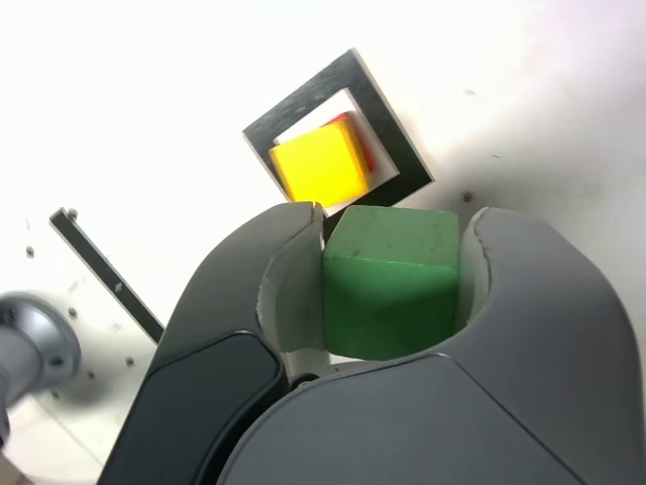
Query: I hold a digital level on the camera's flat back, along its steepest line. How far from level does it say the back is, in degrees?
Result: 21 degrees
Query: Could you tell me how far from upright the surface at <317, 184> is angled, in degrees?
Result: 88 degrees
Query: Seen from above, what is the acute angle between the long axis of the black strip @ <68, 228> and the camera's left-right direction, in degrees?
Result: 54 degrees
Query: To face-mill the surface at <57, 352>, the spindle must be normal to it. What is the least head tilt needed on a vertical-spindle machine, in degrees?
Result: 29 degrees
